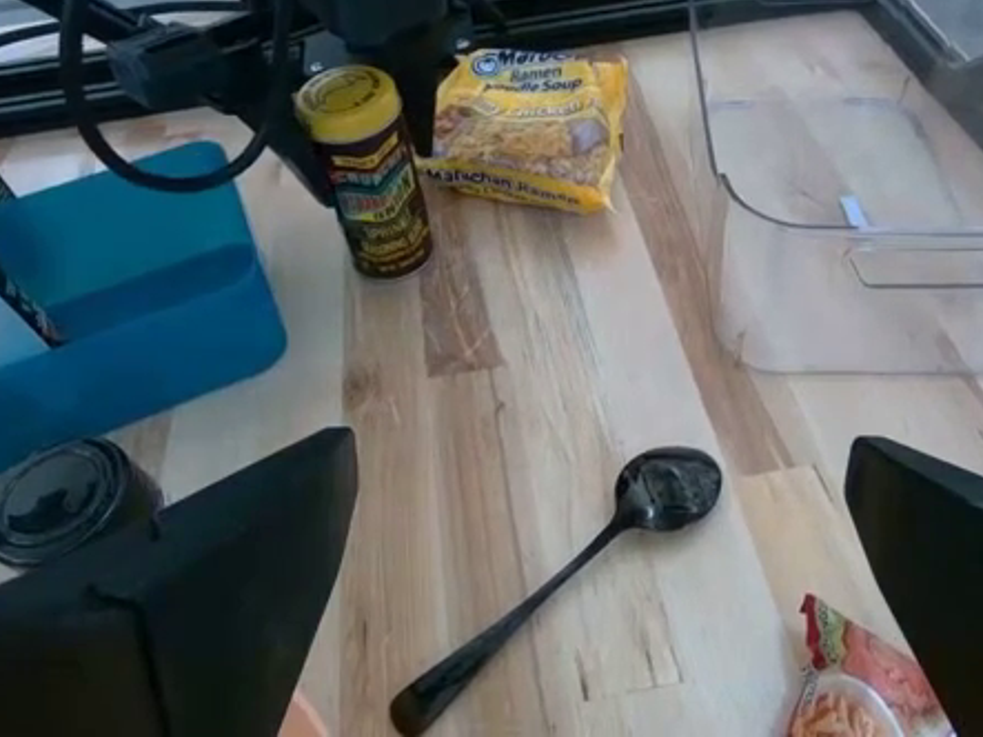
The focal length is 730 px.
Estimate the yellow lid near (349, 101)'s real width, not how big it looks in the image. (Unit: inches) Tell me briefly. Looks like 1.7 inches.
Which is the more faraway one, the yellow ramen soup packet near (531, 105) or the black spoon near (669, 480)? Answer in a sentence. The farther one is the yellow ramen soup packet.
